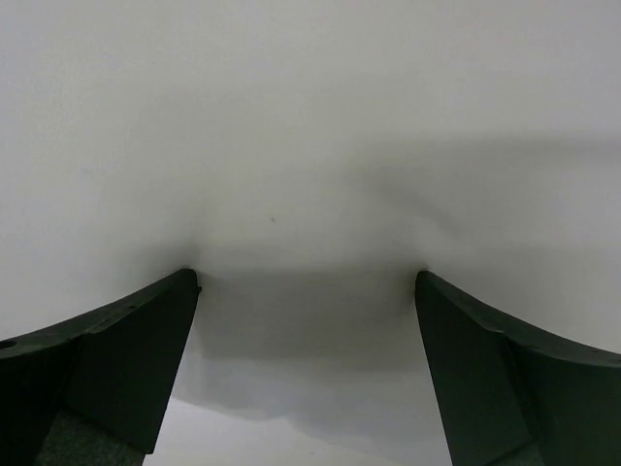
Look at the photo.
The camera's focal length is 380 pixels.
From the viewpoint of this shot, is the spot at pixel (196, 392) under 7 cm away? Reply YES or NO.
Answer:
NO
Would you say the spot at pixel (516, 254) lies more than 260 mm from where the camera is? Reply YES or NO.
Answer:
NO
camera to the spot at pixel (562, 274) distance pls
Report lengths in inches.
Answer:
5.8 in
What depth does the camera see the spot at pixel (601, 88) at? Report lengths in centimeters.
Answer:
14.0 cm
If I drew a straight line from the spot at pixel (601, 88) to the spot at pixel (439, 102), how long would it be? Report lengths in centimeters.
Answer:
6.1 cm
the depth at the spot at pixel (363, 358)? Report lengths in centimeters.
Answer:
15.5 cm
